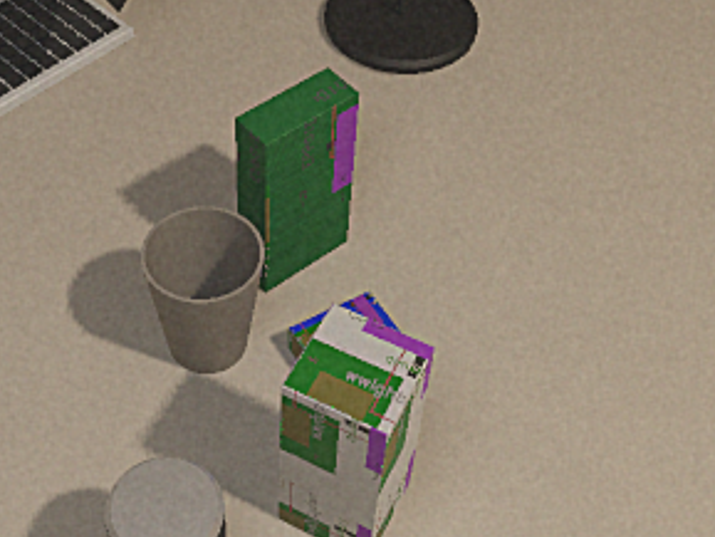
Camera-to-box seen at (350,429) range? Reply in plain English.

The depth is 71.4 centimetres.

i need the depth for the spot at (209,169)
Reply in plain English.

Depth: 105.6 centimetres.

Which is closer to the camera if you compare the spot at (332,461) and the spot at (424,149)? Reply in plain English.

It's the spot at (332,461).

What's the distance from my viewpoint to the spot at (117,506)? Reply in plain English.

73.0 centimetres from the camera.

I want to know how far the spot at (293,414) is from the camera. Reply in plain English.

The camera is 73.3 centimetres from the spot at (293,414).

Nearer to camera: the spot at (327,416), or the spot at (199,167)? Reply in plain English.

The spot at (327,416) is closest.

